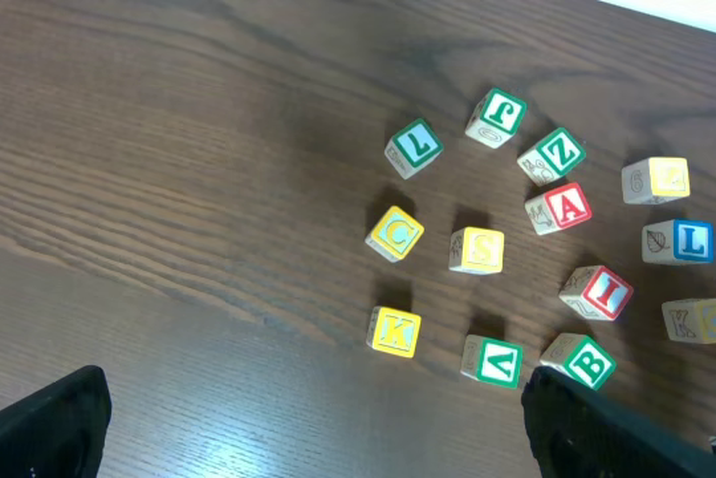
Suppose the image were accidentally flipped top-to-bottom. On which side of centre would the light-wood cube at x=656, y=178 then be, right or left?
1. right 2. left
1

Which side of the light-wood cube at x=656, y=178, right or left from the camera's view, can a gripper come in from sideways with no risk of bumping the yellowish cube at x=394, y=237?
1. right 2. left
1

